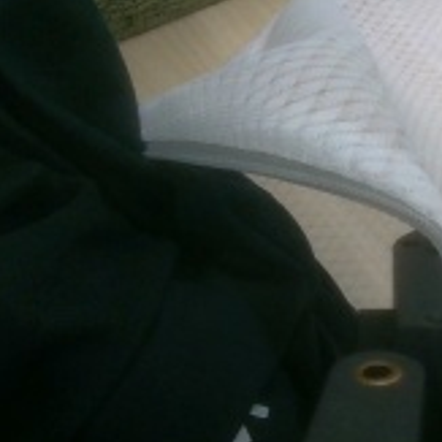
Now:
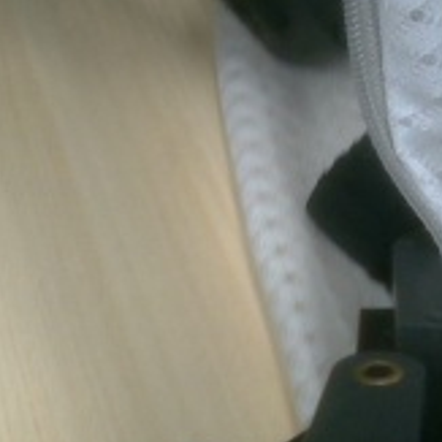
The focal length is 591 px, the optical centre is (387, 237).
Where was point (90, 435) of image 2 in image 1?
out of view
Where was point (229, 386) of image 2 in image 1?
out of view
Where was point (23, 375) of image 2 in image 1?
out of view
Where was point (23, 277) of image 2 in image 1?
out of view
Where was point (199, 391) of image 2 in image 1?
out of view
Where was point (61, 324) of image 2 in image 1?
out of view
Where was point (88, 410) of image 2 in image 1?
out of view
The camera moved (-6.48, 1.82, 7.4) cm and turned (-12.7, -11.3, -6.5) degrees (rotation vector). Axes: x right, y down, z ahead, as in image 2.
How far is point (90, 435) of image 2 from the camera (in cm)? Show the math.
In image 1: out of view, so can't triangulate
Estimated depth ≈ 12.3 cm
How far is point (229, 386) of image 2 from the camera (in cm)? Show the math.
In image 1: out of view, so can't triangulate
Estimated depth ≈ 12.7 cm
